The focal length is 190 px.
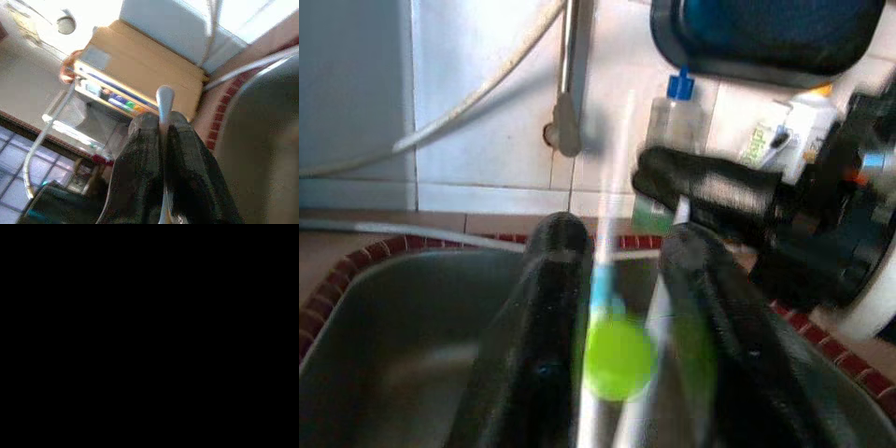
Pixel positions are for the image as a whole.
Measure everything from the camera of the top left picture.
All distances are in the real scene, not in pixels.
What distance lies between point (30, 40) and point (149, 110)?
2.391ft

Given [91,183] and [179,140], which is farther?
[91,183]

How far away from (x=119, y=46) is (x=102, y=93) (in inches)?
4.63

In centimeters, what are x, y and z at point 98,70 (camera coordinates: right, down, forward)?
(-10.0, -7.7, 37.3)

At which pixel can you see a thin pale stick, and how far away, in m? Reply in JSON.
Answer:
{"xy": [163, 101], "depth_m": 0.088}

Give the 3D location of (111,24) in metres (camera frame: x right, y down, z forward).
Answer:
(-0.084, -0.192, 0.424)

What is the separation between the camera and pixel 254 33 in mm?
344

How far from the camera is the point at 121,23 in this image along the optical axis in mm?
436

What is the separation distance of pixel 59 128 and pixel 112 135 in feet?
0.611

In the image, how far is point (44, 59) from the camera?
0.919 meters

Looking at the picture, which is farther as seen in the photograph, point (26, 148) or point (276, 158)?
point (26, 148)

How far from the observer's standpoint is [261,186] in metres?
0.320

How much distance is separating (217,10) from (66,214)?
2.020ft

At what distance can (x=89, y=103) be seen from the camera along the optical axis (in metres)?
0.582

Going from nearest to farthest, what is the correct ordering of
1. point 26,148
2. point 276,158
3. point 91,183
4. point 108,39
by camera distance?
point 276,158 → point 108,39 → point 91,183 → point 26,148

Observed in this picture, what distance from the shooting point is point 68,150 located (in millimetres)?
1003

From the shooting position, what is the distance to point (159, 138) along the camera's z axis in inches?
2.80

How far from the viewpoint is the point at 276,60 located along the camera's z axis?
270 mm
